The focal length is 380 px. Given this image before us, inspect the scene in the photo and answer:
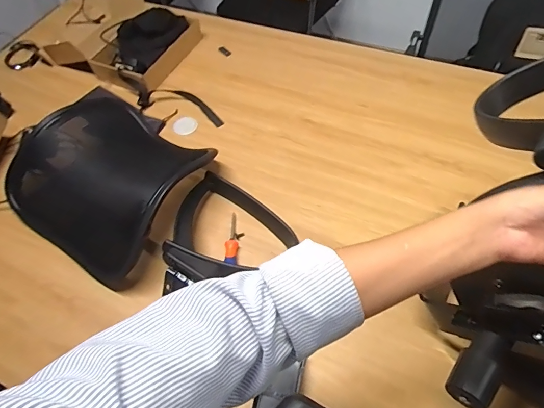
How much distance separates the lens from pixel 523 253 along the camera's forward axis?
1.075 feet

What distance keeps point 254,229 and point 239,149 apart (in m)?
0.234

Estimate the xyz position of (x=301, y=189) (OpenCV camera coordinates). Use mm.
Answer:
(72, -36, 921)

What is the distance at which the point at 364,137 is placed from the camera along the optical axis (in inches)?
39.81

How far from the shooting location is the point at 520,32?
3.729ft

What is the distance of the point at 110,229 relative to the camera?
0.786m

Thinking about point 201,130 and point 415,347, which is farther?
point 201,130

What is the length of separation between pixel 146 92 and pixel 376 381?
950 millimetres

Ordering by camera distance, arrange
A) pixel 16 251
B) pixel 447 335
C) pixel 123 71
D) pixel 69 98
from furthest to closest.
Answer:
1. pixel 69 98
2. pixel 123 71
3. pixel 16 251
4. pixel 447 335

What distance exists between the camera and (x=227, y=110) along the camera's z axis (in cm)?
109.4

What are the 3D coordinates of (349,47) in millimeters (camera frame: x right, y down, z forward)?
(265, -534, 1286)

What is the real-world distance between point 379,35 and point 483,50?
1.152 metres

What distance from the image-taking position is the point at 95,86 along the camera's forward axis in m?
1.216

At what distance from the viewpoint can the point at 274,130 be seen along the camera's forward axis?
3.407 ft

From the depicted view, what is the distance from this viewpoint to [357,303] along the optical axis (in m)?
0.337

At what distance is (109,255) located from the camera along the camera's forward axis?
77.6 cm

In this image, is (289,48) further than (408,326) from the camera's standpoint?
Yes

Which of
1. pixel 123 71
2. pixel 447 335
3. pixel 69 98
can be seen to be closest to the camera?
pixel 447 335

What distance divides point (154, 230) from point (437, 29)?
1238 mm

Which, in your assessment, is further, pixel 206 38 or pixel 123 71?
pixel 206 38

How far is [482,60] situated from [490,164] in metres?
0.526

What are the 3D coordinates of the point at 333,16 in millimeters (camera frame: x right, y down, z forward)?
(376, -1142, 2294)

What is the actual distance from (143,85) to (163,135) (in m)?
0.169
